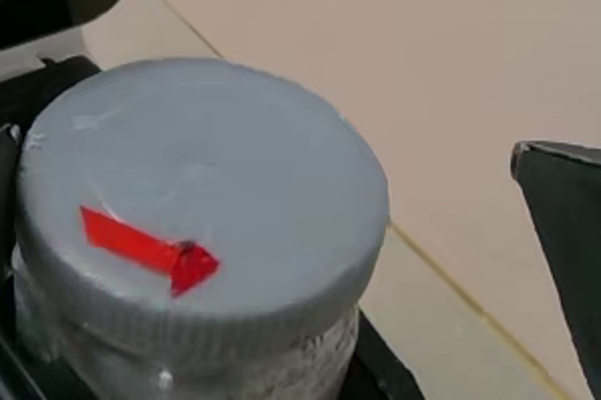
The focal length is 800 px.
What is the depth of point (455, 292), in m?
0.348
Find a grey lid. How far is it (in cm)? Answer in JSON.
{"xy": [220, 155], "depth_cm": 10.4}
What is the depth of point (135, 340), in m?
0.086
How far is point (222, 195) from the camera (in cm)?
9.8
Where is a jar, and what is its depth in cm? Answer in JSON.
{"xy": [202, 206], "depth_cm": 9.6}
